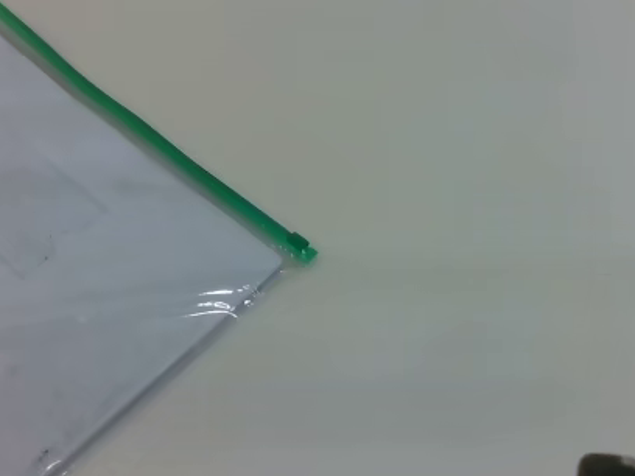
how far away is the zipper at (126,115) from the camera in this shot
about 0.603 m
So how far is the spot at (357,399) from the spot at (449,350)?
about 0.057 m
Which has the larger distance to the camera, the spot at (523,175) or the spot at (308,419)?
the spot at (523,175)
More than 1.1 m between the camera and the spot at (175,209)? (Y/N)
N
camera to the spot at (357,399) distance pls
about 0.499 m
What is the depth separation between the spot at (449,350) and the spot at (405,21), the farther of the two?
about 0.129 m
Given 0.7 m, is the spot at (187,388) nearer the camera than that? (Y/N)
Y
